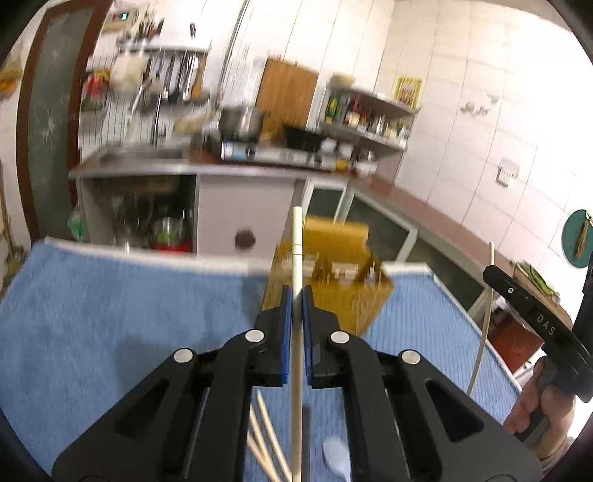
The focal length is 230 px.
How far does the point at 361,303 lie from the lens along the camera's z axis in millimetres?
273

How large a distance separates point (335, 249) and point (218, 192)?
871mm

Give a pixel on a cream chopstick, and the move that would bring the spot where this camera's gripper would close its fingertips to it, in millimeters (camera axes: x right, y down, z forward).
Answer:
(296,237), offset (1, -34, -2)

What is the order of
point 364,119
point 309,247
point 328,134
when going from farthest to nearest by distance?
point 328,134, point 364,119, point 309,247

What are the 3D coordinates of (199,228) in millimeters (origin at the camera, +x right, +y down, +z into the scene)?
(-491, -41, 1091)

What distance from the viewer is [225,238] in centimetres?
122.1

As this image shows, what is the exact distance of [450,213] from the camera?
1343mm

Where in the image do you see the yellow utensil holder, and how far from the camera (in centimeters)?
[333,274], 32.9 centimeters

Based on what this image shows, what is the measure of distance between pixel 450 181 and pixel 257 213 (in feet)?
4.338

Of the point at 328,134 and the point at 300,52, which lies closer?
the point at 300,52

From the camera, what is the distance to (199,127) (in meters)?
1.236

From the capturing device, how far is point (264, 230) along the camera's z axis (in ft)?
4.395

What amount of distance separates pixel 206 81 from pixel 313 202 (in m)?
1.035

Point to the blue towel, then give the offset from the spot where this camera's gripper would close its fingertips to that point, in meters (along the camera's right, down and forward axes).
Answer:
(111, 315), offset (-0.270, 0.081, 0.107)

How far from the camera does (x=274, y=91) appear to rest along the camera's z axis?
1356 mm

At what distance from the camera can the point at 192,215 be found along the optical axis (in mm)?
1051

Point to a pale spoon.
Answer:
[335,458]

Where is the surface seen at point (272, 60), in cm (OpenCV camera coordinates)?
(-15.9, -119.8, 121.6)

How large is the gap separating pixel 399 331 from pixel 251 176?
94.8 centimetres

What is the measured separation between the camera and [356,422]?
1.52 inches

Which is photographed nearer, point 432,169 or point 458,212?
point 458,212
